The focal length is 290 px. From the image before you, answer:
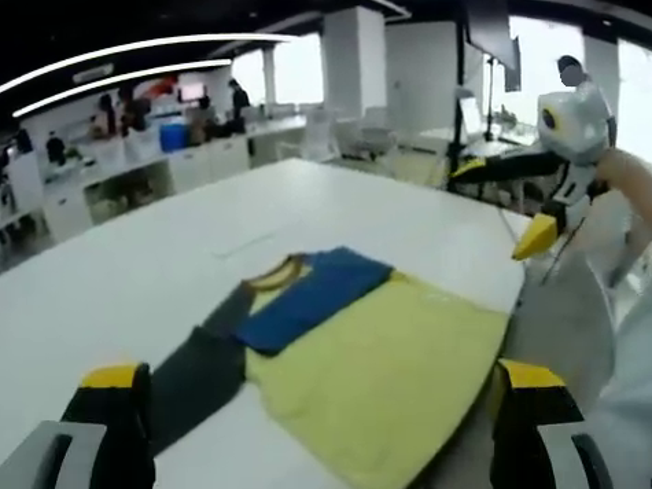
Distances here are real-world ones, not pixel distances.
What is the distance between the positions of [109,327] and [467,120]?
1267mm

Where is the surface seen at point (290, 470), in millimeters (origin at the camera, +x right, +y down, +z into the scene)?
(-37, 244, 244)

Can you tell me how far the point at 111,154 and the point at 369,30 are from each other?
4.098 meters

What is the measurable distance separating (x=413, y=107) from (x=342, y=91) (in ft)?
4.415

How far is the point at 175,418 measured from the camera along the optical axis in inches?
11.37

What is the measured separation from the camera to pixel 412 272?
56.3 centimetres

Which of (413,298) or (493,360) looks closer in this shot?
(493,360)

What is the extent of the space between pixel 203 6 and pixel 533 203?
4687mm

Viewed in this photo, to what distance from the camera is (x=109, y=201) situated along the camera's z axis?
2523 mm

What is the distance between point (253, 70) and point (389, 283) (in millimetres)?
6882

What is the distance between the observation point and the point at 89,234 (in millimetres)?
801

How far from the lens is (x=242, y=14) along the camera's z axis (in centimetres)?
352.0

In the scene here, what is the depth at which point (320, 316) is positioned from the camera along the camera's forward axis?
1.515 ft

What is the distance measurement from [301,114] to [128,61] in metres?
4.045

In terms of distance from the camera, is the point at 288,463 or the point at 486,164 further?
the point at 486,164

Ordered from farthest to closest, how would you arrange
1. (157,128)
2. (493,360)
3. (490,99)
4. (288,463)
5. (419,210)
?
1. (157,128)
2. (490,99)
3. (419,210)
4. (493,360)
5. (288,463)

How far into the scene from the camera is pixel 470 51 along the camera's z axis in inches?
140.59

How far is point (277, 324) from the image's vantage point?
0.446 m

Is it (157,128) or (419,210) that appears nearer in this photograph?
(419,210)

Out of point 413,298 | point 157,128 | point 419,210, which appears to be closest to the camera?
point 413,298

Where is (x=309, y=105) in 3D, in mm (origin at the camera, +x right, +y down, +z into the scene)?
(-283, -2469, 4754)

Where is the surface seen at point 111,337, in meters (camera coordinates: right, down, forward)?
(-0.387, 0.169, 0.403)

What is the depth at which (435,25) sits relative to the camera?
3.650 meters
